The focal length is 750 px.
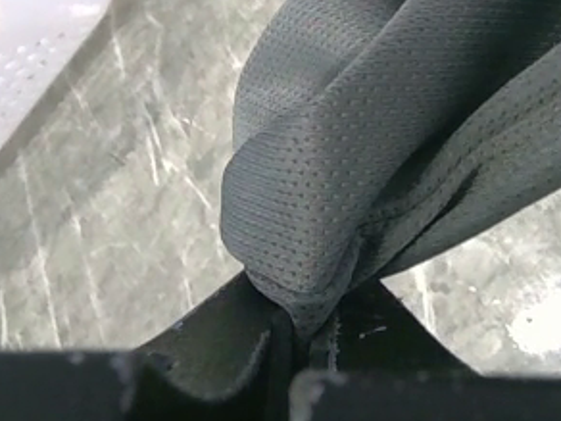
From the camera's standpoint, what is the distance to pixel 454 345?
0.312 meters

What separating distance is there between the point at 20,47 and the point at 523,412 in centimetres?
31.5

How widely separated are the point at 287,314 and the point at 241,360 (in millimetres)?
16

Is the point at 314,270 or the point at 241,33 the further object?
the point at 241,33

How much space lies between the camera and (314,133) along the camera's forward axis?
0.113 m

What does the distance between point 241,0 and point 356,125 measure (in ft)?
0.757

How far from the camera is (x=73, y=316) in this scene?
1.449 ft

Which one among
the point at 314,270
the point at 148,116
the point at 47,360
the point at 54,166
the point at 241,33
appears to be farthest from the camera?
the point at 54,166

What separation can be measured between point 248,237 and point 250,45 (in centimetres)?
23.2

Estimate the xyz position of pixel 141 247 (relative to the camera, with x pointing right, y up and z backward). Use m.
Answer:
(-0.071, -0.018, -0.399)

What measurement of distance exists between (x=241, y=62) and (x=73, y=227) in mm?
149

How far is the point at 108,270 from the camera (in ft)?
1.368

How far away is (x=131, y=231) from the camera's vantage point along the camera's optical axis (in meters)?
0.401

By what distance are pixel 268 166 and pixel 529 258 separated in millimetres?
198

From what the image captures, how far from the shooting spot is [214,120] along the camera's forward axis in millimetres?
354

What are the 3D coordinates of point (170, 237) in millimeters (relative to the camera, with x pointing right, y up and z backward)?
(-54, -13, -386)

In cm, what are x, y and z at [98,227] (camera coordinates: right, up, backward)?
(-9.6, -0.8, -41.4)

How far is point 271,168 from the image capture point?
0.114 metres

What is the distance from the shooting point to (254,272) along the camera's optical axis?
0.353ft

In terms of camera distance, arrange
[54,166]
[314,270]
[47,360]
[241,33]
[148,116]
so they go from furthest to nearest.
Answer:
1. [54,166]
2. [148,116]
3. [241,33]
4. [314,270]
5. [47,360]

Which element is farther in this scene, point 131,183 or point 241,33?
point 131,183

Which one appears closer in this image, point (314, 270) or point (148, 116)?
point (314, 270)

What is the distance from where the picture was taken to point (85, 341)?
1.448ft
